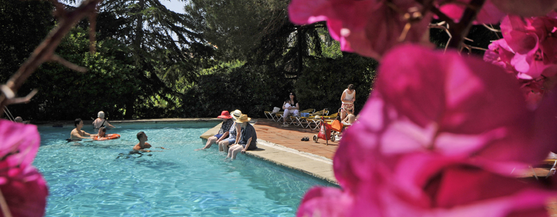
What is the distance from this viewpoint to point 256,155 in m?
7.60

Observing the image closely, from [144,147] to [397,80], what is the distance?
30.9ft

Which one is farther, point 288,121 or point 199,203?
point 288,121

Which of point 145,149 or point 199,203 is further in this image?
point 145,149

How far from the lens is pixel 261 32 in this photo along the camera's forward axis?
1553 cm

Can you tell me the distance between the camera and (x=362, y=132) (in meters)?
0.24

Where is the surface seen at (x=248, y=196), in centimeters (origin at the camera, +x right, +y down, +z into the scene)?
(-52, 152, 598)

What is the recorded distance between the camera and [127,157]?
859 cm

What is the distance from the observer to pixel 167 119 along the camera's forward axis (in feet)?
50.7

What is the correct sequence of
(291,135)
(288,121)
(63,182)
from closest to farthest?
(63,182) → (291,135) → (288,121)

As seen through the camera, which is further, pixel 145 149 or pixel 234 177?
pixel 145 149

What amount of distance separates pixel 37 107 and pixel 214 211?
43.1 ft

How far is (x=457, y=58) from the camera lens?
0.20 m

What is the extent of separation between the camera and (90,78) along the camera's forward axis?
48.8 feet

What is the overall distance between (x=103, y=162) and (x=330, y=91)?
1048 cm

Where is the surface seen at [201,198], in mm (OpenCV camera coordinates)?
(-1307, 1525, 5926)

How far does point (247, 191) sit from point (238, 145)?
7.27 feet

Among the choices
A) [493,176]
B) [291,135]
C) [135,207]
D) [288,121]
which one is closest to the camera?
[493,176]

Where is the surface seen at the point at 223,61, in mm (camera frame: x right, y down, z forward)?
(-3120, -2660, 19656)

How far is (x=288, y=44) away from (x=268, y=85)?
2.83 m

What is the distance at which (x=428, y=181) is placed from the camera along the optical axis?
0.23 metres

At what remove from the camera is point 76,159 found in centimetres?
838

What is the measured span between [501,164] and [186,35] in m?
20.7
